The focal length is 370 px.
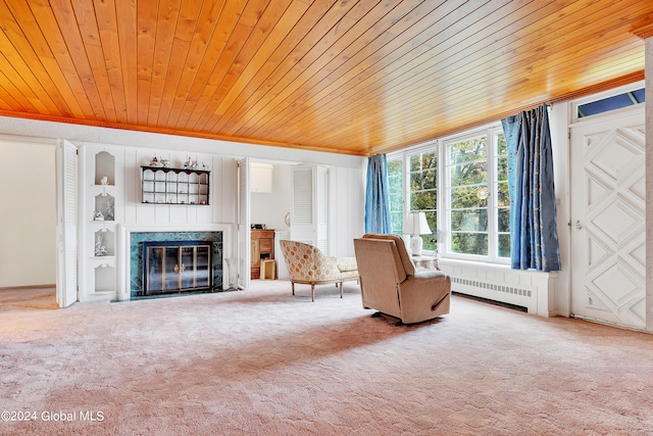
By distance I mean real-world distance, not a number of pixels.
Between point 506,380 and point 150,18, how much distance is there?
3368mm

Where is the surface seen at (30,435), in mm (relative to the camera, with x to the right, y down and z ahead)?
(-1481, 1086, 1829)

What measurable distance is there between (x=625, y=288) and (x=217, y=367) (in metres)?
3.91

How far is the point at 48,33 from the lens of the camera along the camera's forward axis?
2596mm

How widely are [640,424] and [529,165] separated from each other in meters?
2.98

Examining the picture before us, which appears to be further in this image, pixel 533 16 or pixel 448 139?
pixel 448 139

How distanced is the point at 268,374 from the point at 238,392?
1.03 ft

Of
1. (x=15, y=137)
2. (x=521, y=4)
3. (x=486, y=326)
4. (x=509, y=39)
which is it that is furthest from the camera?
(x=15, y=137)

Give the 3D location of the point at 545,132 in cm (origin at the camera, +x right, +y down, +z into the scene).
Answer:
(248, -97, 415)

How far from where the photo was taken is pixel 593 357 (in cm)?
285

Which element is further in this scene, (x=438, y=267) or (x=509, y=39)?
(x=438, y=267)

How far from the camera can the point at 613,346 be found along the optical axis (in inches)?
122

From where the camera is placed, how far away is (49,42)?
273 cm

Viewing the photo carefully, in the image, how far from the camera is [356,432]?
6.11 ft

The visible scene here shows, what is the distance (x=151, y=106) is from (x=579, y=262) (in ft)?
17.0

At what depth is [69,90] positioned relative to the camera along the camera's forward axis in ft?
12.4

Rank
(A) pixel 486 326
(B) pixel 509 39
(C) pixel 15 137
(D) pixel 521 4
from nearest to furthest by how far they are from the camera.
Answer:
(D) pixel 521 4 < (B) pixel 509 39 < (A) pixel 486 326 < (C) pixel 15 137

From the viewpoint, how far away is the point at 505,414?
2029 mm

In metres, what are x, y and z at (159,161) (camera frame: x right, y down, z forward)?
(-2.48, -0.83, 5.45)

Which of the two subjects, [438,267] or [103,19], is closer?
[103,19]

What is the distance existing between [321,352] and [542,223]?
2889 millimetres

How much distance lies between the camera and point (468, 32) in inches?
103

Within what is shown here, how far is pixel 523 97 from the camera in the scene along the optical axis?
403cm
